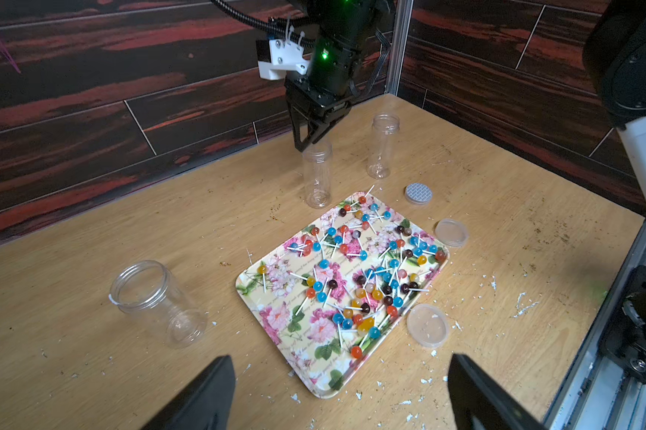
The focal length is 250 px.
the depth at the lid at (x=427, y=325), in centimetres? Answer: approximately 35.3 centimetres
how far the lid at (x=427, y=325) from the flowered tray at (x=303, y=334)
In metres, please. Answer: approximately 0.174 metres
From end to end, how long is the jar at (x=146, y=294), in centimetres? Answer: approximately 12.2 centimetres
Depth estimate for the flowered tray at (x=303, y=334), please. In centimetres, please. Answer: approximately 34.1 centimetres
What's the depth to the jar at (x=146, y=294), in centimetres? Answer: approximately 27.4 centimetres
